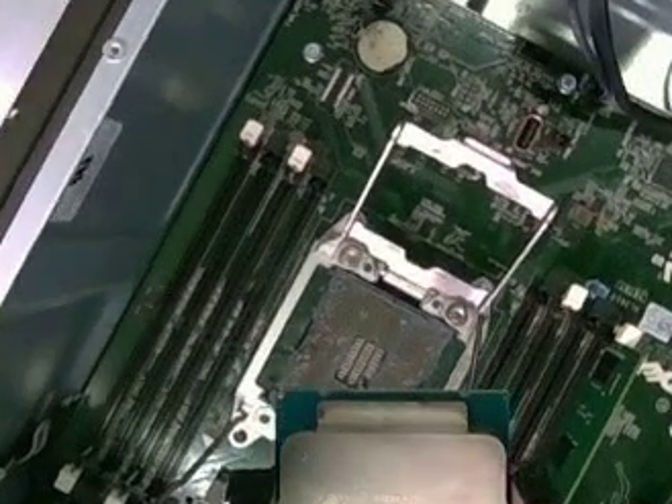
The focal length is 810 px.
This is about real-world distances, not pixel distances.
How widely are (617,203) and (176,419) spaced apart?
7.53 inches

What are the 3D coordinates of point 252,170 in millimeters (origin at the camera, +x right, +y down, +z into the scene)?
(-33, -32, 317)

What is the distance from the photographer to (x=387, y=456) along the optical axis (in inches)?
6.03

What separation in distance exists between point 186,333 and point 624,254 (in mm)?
173

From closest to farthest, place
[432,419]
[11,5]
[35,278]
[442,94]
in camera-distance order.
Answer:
[432,419]
[35,278]
[442,94]
[11,5]

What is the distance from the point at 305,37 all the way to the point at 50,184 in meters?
0.169

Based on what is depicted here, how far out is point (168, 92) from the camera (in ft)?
0.781

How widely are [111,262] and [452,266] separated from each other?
0.420 ft

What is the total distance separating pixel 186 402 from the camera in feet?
1.059

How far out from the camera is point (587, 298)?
301mm

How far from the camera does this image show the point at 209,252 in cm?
32.0

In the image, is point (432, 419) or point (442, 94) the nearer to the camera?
point (432, 419)

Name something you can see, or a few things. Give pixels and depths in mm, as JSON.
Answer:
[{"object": "cpu cover", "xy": [507, 182], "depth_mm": 311}]

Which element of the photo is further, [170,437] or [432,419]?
[170,437]

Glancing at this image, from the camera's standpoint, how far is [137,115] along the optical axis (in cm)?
22.5

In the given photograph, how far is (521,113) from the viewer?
315 mm

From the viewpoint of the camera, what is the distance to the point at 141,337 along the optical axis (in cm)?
32.2

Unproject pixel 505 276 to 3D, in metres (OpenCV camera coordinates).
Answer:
(0.066, 0.009, 0.316)
